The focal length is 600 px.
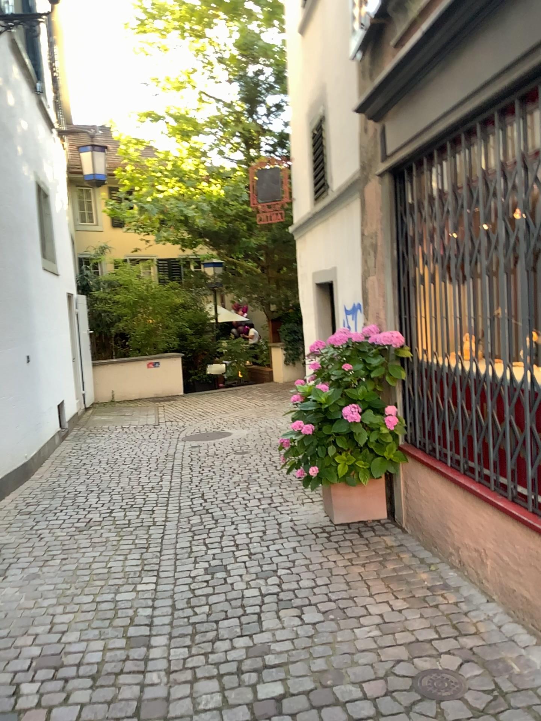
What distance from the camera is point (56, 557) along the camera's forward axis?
148 inches

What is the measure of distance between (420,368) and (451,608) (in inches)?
53.1

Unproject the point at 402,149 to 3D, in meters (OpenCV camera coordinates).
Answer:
(0.73, -1.11, 3.26)

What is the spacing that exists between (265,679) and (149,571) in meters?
1.34

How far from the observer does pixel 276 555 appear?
3.55m

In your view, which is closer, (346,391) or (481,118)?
(481,118)

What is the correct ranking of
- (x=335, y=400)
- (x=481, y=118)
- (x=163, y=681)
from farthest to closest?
(x=335, y=400) → (x=481, y=118) → (x=163, y=681)

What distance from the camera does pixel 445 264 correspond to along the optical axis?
3100 mm

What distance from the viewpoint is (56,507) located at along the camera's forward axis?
16.0ft

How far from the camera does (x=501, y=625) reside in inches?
98.6

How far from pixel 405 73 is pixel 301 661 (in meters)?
2.81

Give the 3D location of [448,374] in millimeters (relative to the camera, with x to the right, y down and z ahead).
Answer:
(951, 117, 3188)

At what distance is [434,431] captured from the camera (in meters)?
3.39

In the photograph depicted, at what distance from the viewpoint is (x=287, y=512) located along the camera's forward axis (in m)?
4.34

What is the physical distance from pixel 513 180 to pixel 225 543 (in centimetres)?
268

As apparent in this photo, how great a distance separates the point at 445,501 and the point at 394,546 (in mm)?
480

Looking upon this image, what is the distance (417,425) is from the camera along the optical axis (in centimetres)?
360

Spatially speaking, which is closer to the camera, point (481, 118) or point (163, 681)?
point (163, 681)

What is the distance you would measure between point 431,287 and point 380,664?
1.91 m

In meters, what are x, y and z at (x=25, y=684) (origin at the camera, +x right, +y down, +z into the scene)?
(-0.98, 1.33, 2.40)

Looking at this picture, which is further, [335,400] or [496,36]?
[335,400]

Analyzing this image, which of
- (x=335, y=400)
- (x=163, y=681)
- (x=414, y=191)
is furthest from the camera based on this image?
(x=335, y=400)

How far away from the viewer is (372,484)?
12.9 feet
